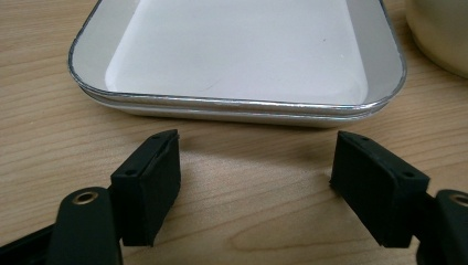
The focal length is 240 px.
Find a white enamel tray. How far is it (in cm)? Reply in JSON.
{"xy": [279, 62], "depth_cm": 13.2}
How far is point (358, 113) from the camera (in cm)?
9.5
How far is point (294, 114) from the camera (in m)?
0.096
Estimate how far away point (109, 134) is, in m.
0.117
